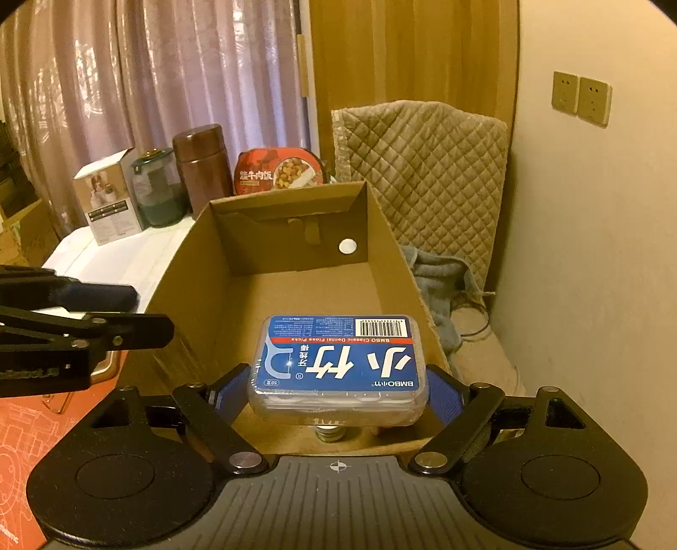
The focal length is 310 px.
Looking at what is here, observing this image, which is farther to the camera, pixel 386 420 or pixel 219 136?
pixel 219 136

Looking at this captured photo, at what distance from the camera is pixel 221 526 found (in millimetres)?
38

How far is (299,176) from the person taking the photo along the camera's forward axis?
1.853 ft

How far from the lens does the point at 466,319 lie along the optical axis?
0.778 metres

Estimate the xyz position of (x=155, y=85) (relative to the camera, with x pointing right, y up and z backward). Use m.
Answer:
(-0.849, 0.969, -1.060)

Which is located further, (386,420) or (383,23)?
(383,23)

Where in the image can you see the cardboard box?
[393, 250]

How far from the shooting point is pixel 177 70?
42.09 inches

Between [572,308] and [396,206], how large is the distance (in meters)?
0.464

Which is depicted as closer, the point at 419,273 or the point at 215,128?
the point at 215,128

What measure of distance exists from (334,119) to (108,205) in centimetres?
52.7

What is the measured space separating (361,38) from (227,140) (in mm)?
1008

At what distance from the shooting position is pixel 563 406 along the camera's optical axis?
6.9cm

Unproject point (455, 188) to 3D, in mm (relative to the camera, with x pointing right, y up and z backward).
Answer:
(274, 241, -671)

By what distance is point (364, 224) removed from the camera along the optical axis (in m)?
0.423

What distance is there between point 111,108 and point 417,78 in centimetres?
148.4

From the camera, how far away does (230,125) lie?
1.279 metres

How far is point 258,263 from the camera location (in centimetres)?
44.6
